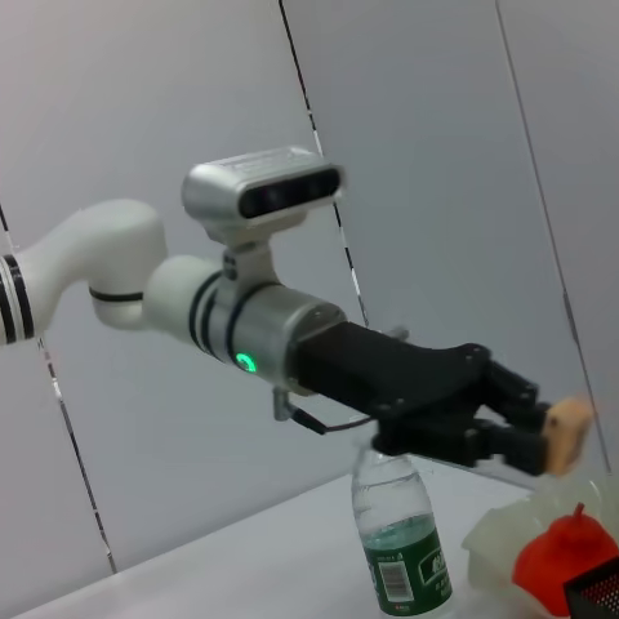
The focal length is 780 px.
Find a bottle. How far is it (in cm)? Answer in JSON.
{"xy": [390, 499], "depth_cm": 59.5}
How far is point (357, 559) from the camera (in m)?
0.793
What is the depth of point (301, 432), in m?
1.040
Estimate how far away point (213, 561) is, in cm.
88.6
